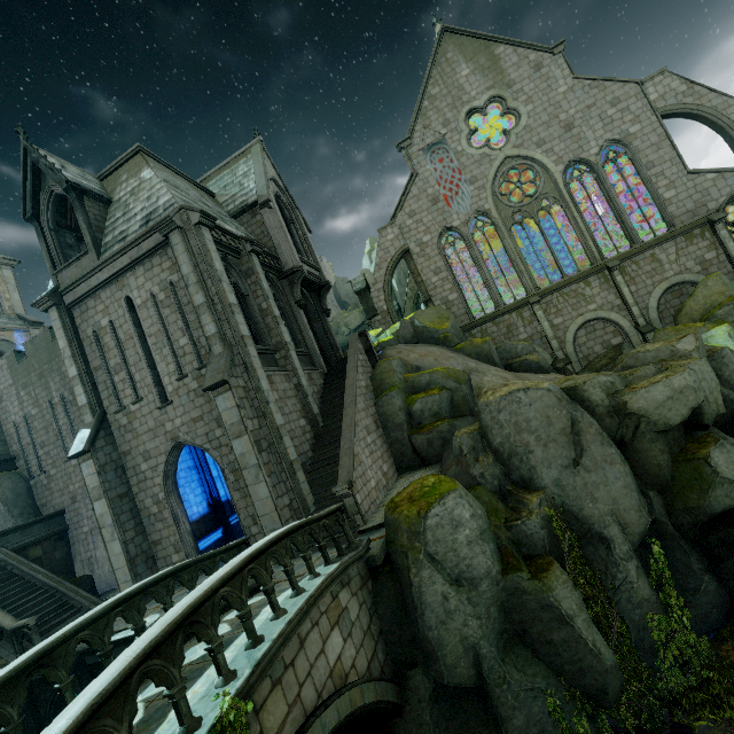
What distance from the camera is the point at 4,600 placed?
14711 mm

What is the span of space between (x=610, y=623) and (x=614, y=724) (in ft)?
8.27

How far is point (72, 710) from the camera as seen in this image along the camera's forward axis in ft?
11.3

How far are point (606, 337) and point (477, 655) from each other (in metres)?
21.6

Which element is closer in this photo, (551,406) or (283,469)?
(551,406)

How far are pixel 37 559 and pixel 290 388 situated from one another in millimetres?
15763

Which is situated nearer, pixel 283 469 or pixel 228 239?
pixel 283 469

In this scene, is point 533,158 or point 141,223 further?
point 533,158

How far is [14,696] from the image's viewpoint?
17.2ft

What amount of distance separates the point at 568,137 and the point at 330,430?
80.2ft

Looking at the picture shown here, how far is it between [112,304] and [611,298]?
88.5ft

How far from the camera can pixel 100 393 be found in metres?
15.0

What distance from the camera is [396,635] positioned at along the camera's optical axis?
8430mm

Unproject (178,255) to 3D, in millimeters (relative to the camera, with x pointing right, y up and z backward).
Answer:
(-6771, 4013, -13172)

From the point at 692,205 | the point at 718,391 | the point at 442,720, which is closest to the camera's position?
the point at 442,720

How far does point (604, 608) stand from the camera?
9.02m

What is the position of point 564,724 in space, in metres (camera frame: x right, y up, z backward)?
(4.21, -7.59, -7.80)

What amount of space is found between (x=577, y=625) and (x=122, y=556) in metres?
14.6

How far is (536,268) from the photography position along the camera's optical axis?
5738 cm

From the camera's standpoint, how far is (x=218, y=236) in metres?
15.1

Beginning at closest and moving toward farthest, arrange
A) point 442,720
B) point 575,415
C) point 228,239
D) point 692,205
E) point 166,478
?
point 442,720, point 575,415, point 166,478, point 228,239, point 692,205

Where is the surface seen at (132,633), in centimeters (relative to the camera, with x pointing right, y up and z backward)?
(-698, -794, -1093)

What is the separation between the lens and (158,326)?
14109 millimetres
